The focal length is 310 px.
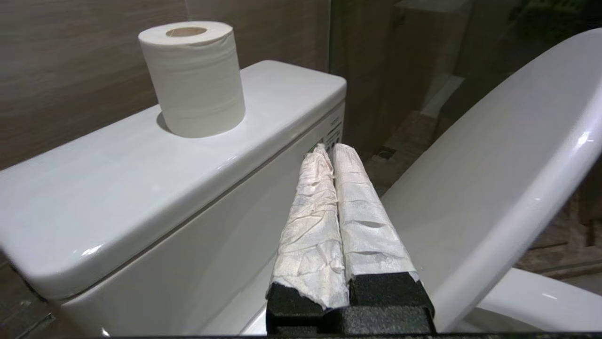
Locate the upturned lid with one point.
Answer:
[493,155]

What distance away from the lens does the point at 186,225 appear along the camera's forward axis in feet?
0.921

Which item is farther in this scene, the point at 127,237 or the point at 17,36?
the point at 17,36

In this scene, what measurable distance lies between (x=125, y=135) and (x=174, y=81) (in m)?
0.100

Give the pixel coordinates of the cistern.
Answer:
(140, 188)

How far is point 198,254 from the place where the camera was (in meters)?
0.313

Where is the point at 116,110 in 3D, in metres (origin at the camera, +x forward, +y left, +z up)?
(0.449, 0.273, 0.094)

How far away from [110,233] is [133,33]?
33.1 cm

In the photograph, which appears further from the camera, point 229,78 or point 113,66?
point 113,66

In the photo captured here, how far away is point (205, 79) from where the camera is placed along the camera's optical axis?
0.981 feet

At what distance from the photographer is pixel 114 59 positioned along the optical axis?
422 millimetres

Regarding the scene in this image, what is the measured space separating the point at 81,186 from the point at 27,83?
18.9 centimetres

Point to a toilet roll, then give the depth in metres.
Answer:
(193, 77), 0.293 metres

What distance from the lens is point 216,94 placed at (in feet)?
1.033

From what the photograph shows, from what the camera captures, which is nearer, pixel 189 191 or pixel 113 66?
pixel 189 191

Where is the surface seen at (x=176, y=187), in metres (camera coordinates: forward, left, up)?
(0.274, 0.111, -0.012)

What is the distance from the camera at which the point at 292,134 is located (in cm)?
37.7

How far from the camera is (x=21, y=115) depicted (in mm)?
361

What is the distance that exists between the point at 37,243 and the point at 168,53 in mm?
188

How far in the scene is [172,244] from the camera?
0.276m
